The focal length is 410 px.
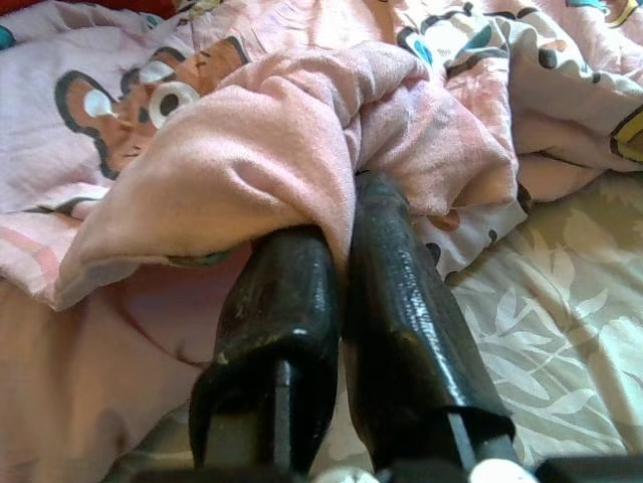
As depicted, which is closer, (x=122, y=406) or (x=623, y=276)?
(x=122, y=406)

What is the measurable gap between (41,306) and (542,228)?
342mm

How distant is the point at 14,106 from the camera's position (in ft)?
1.044

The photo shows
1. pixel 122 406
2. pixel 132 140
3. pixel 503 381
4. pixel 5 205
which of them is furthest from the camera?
pixel 132 140

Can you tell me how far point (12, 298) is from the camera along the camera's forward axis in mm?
222

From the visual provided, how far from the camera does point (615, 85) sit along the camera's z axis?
0.264 m

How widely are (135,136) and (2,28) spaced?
0.188m

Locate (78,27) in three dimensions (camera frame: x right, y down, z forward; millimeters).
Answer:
(-278, -244, 462)

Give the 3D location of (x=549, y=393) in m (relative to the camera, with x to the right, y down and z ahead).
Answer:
(0.140, 0.095, 0.240)

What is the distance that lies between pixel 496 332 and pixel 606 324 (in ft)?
0.248

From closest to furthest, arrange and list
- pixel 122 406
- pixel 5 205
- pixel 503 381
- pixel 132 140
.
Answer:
pixel 122 406 < pixel 503 381 < pixel 5 205 < pixel 132 140

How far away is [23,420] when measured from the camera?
8.07 inches

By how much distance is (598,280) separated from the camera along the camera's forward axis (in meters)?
0.283

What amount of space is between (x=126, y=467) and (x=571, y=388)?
0.268 m

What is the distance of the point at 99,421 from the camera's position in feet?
0.667

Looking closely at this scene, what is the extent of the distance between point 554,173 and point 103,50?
459 millimetres

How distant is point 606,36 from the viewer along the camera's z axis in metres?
0.414

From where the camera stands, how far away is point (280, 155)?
70 mm

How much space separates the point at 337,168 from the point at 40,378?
22.3 centimetres

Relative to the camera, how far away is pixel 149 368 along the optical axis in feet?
0.682

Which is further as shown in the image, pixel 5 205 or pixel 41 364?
pixel 5 205

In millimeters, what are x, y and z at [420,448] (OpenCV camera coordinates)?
(17, 36, 67)

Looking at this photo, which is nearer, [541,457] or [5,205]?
[541,457]
